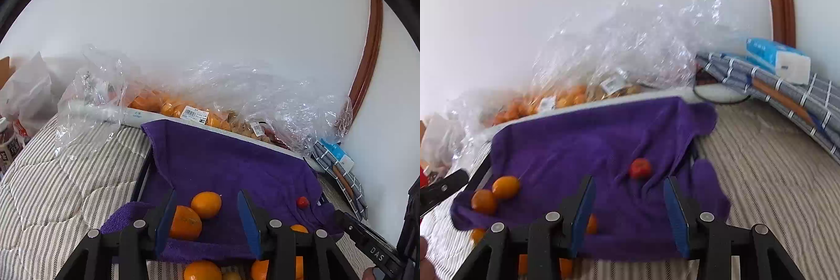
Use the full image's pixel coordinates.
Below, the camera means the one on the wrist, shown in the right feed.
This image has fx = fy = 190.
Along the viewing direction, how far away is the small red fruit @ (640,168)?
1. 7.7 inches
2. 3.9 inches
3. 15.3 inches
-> 1. 7.7 inches
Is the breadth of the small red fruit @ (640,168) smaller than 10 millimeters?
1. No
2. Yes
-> 1. No
